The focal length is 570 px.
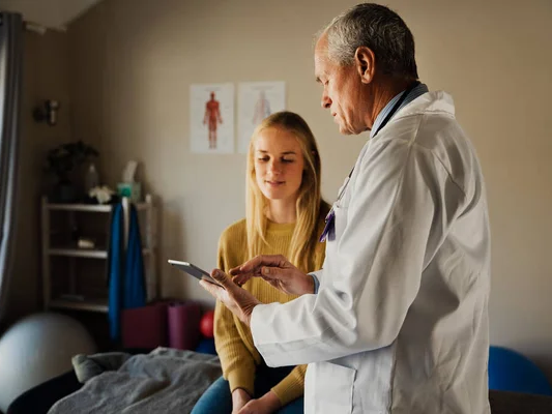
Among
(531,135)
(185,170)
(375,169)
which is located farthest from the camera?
(185,170)

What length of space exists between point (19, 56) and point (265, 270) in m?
2.25

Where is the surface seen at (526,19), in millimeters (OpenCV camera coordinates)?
(1173, -880, 2674)

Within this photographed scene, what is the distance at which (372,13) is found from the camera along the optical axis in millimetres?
984

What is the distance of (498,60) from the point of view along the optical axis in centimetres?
273

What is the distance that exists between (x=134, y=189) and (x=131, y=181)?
75mm

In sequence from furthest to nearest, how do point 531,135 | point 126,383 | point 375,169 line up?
point 531,135 → point 126,383 → point 375,169

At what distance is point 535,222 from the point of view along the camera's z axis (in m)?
2.73

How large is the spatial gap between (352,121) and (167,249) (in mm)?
2556

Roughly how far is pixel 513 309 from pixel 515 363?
300 millimetres

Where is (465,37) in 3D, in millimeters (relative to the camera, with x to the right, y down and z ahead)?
(920, -822, 2777)

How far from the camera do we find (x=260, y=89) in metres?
3.16

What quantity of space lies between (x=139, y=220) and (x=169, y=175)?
0.33m

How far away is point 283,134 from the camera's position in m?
1.71

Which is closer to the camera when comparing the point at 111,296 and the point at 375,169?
the point at 375,169

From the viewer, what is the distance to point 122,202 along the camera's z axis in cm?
318

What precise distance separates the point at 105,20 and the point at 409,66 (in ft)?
9.56

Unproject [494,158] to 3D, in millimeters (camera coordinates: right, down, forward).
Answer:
(1061, -234, 2775)

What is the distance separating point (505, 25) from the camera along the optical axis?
271cm

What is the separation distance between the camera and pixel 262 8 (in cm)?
315

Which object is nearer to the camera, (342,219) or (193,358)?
(342,219)

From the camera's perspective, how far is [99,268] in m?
3.55

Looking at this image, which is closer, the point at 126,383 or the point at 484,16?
the point at 126,383
